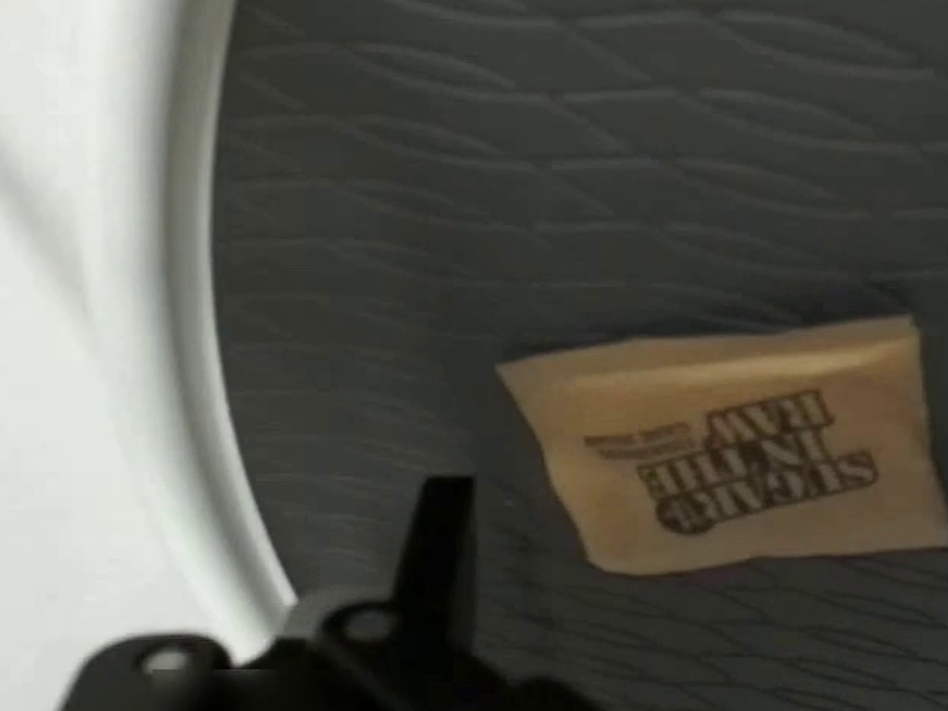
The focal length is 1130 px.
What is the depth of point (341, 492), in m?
0.205
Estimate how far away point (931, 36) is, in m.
0.134
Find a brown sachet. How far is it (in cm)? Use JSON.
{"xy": [737, 452], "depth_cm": 18.1}
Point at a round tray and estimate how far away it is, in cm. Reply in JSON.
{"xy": [173, 230], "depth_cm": 15.7}
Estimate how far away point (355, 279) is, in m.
0.173
